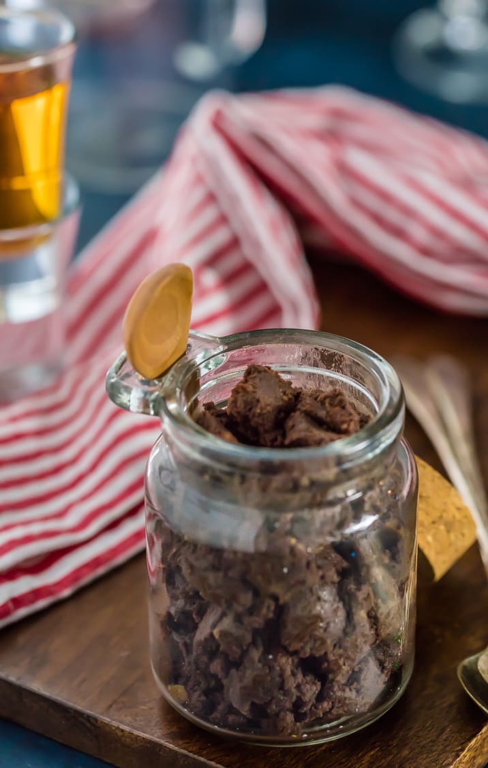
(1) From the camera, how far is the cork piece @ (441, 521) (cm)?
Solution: About 49.0 cm from the camera.
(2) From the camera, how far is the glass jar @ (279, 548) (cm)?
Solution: About 41.1 cm from the camera.
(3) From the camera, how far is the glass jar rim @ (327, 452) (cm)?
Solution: About 40.2 cm from the camera.
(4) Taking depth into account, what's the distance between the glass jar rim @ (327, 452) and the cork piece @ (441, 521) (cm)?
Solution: Straight line: 9.9 cm.
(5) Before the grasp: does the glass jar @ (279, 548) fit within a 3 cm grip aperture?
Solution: no
